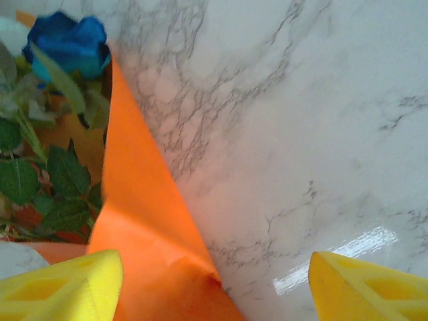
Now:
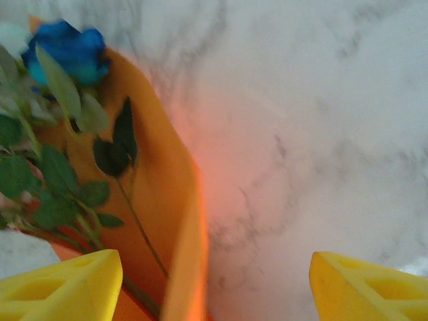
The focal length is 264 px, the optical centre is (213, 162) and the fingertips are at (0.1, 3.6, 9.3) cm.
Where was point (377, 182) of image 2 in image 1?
[387, 229]
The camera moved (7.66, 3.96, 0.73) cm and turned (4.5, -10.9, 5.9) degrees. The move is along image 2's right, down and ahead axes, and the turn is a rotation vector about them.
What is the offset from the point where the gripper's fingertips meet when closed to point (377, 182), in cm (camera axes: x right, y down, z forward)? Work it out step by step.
Same point in image 1: (387, 229)
Lens distortion: small
Without the rotation = (387, 229) rotated by (-4.5, 10.9, -5.9) degrees = (485, 240)
Shift in x = 485 - 377 = 108 px
Pixels from centre = 485 - 213 = 272 px
Depth = (focal length × move right - pixels from centre × move ahead) / shift = (264 × 7.66 - 272 × 0.73) / 108 = (2022.24 - 198.56) / 108 = 1823.68 / 108 = 16.9 cm
Right of the camera = (x - centre x) × depth / focal length = (377 - 213) × 16.9 / 264 = 10.5 cm
Down from the camera = (y - centre y) × depth / focal length = (182 - 162) × 16.9 / 264 = 1.3 cm
From the fingertips = (right, down, depth) - fingertips = (10.5, 1.3, 16.9) - (0.1, 3.6, 9.3) = (10.4, -2.3, 7.6) cm
Is that point where the fingertips would close? no
